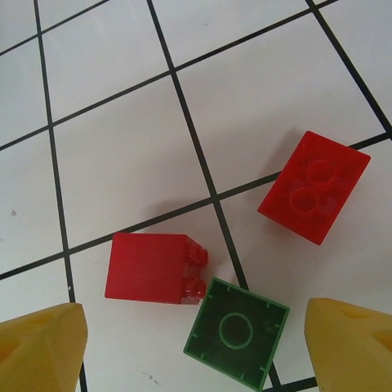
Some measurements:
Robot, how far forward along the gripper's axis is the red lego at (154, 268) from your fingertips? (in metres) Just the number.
0.052

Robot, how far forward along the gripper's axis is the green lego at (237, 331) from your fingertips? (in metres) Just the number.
0.021

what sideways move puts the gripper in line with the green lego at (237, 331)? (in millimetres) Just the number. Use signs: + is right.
18

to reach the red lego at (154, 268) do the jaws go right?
nope

